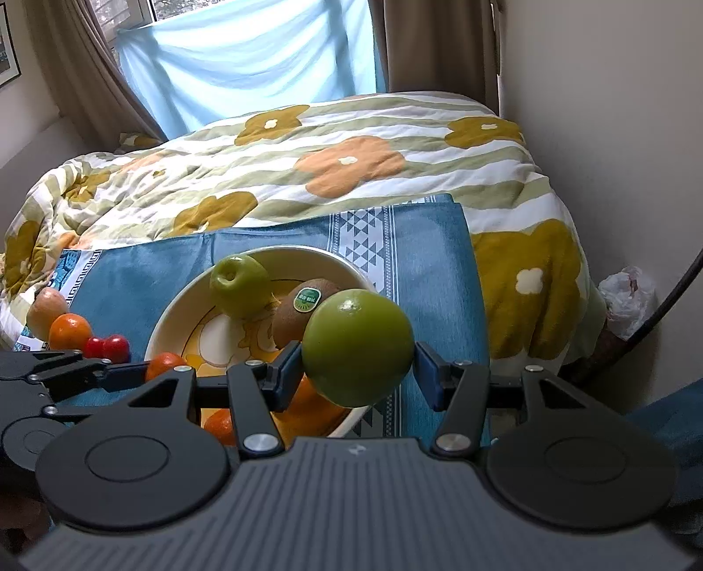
**Question:** To head to the blue towel located at (413, 251), should the green apple located at (357, 340) move down or up in the image?
**Answer:** up

**Question:** Given a maximum jaw aperture of 10 centimetres, is the green apple located at (357, 340) too wide to be grasped between the jaws? True or false?
**Answer:** false

**Question:** Across the image, toward the blue towel located at (413, 251), which way does the orange located at (218, 425) need to go? Left or right?
**Answer:** right

**Question:** Toward the green apple located at (357, 340), how far does the orange located at (218, 425) need to go in each camera direction: left/right, up/down, forward/back?
**Answer:** right by 8.8 centimetres / up by 7.2 centimetres / back by 5.8 centimetres

